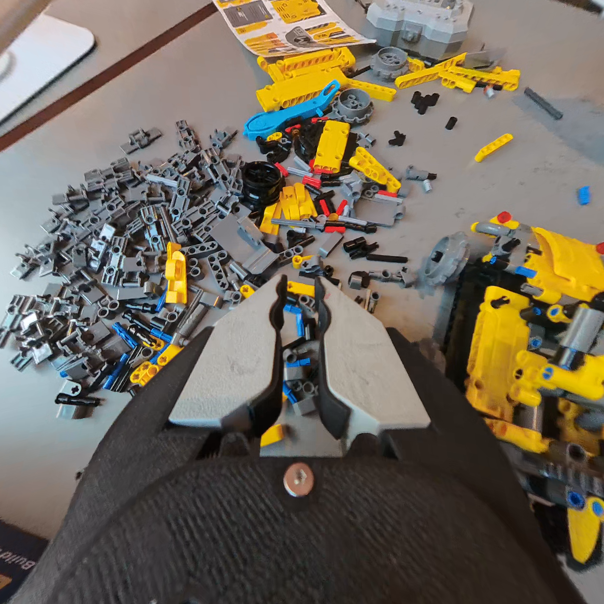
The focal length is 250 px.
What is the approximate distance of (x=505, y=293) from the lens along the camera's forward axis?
149mm

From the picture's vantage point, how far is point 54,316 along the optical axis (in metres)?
0.176

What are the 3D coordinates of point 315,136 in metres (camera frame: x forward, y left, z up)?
(0.239, -0.013, 0.156)

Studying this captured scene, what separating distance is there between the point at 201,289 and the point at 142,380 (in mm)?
71

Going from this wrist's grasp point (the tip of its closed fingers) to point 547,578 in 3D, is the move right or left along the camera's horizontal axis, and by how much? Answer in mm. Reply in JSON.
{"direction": "right", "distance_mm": 40}

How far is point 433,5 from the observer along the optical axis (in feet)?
0.831

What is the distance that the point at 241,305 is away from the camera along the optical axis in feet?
0.346

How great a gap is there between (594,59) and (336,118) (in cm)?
30.6

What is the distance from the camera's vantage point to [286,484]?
0.050 metres

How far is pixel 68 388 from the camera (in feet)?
0.527

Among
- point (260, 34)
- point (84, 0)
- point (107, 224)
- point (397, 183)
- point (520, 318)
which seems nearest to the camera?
point (520, 318)

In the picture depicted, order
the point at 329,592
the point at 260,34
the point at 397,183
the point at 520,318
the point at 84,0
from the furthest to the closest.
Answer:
the point at 84,0, the point at 260,34, the point at 397,183, the point at 520,318, the point at 329,592

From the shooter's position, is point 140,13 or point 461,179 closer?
point 461,179

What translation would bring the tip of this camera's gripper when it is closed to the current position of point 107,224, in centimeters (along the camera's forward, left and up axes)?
(3.7, 14.5, 4.3)

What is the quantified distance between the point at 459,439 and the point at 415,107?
0.313m

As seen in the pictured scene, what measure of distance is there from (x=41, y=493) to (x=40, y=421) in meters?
0.041

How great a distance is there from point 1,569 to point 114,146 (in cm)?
29.9

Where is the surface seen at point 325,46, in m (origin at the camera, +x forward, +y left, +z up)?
(0.263, -0.024, 0.265)

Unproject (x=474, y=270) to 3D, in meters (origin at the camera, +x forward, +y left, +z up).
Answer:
(0.172, -0.117, 0.022)

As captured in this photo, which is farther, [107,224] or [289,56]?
[289,56]

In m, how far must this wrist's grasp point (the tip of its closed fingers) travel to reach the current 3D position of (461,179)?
0.188

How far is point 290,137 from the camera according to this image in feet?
0.781

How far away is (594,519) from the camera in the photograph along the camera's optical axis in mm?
93

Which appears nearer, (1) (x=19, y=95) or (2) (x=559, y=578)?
(2) (x=559, y=578)

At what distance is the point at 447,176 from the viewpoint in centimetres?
22.9

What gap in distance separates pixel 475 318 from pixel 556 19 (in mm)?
432

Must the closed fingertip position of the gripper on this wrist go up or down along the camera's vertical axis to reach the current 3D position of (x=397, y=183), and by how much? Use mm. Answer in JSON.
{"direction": "up", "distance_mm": 86}
